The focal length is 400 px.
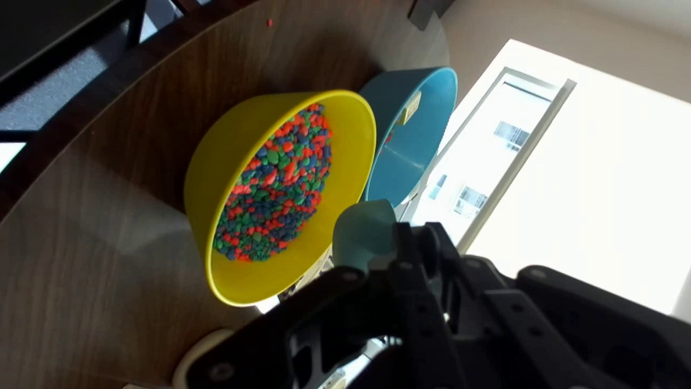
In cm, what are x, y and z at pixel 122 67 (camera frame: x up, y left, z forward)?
(7.1, 12.3, 21.6)

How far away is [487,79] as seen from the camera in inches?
59.37

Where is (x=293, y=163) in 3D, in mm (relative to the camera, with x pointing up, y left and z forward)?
(24, 40, 289)

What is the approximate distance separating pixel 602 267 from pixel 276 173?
1240mm

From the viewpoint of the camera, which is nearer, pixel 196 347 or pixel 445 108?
pixel 196 347

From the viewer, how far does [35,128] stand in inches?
21.84

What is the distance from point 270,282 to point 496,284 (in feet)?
0.806

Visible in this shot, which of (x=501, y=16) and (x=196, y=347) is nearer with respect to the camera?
(x=196, y=347)

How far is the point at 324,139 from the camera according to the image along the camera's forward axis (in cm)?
32.9

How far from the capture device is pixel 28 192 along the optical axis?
0.644 feet

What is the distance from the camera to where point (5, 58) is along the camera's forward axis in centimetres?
54.7

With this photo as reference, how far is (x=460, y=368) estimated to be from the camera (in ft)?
0.248

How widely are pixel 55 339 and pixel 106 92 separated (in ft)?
0.541

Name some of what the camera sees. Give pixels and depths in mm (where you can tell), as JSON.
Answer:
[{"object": "blue bowl", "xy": [418, 146], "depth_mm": 494}, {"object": "teal scoop", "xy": [363, 233]}, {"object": "yellow bowl", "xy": [347, 154], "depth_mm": 348}]

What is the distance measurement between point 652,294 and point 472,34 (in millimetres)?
1095

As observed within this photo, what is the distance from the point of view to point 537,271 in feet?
0.397

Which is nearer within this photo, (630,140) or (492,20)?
(630,140)

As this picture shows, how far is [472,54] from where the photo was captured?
155.4 cm
